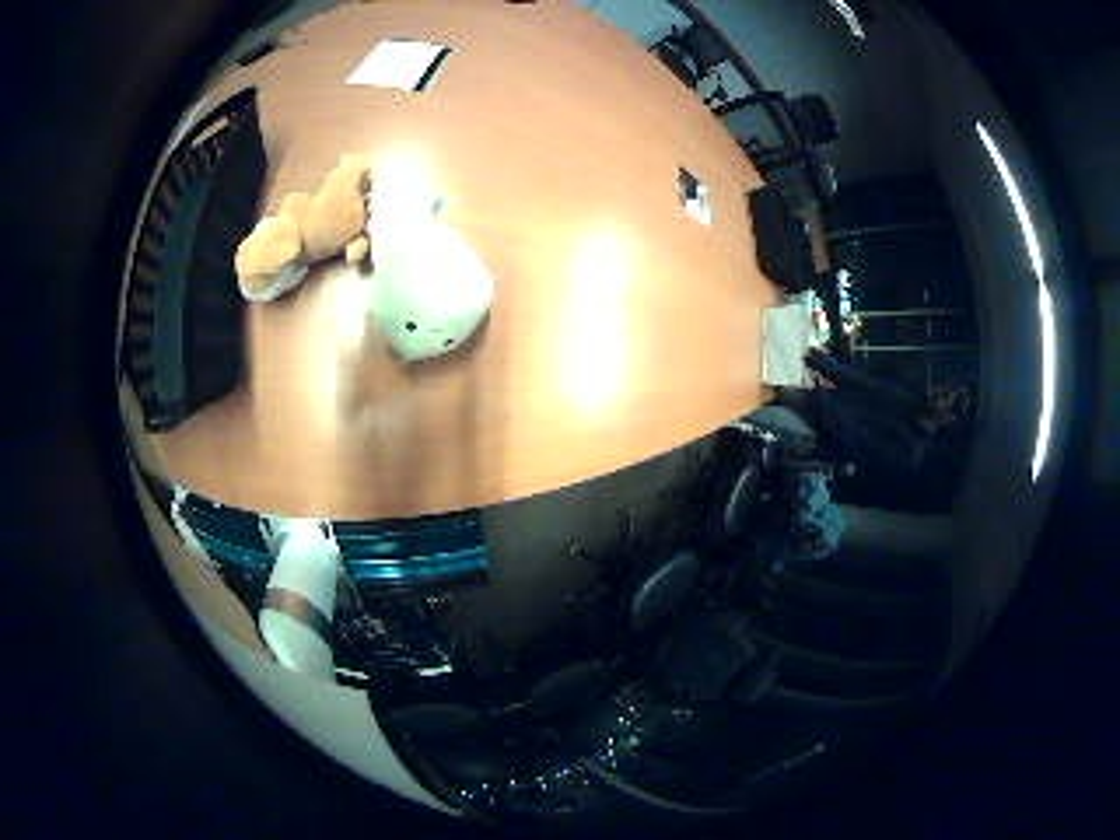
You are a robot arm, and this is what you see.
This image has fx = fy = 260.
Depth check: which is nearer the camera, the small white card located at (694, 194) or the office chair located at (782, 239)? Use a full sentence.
The small white card located at (694, 194) and the office chair located at (782, 239) differ in depth, and the closer of them is the small white card.

